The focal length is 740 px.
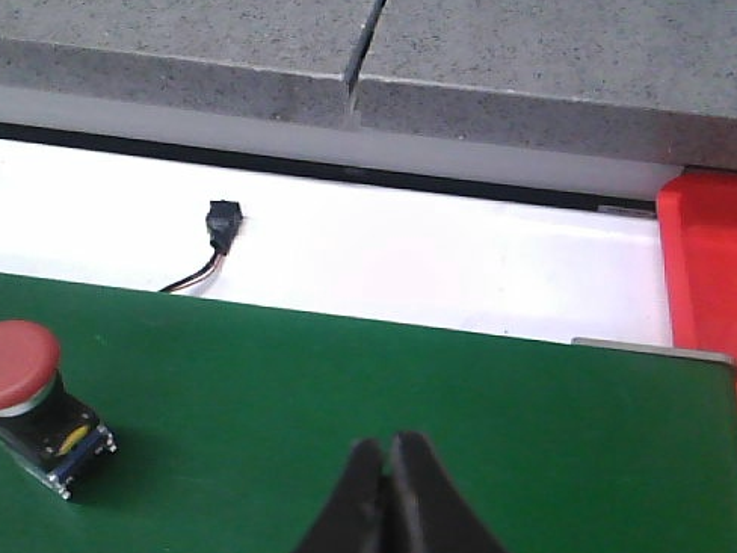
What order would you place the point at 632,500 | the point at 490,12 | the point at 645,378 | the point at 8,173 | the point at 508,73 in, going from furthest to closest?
1. the point at 8,173
2. the point at 490,12
3. the point at 508,73
4. the point at 645,378
5. the point at 632,500

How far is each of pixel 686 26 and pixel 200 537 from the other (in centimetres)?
43.8

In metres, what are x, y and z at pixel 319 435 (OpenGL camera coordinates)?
(-0.022, -0.071, -0.331)

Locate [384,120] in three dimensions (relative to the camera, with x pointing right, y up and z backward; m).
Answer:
(0.010, 0.102, -0.487)

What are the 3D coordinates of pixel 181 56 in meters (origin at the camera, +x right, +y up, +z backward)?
(-0.119, 0.140, -0.483)

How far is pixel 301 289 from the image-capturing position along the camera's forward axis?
0.476 meters

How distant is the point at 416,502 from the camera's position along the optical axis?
8.9 cm

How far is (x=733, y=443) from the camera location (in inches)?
12.81

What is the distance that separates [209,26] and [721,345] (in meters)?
0.385

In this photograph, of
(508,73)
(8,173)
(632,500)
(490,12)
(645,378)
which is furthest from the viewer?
(8,173)

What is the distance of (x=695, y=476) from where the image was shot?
1.033ft

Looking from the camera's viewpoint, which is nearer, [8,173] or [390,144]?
[390,144]

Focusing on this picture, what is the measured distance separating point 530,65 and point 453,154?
0.258ft

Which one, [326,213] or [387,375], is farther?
[326,213]

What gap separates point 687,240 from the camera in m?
0.496

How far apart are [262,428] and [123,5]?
13.43 inches

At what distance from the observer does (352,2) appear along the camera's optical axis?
0.527m

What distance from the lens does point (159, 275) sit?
0.486 meters

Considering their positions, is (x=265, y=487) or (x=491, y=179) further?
(x=491, y=179)

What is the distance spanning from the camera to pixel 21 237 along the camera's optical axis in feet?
1.676

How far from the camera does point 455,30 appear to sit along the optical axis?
501mm

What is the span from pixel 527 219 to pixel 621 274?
0.074m

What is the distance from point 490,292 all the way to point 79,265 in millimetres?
268
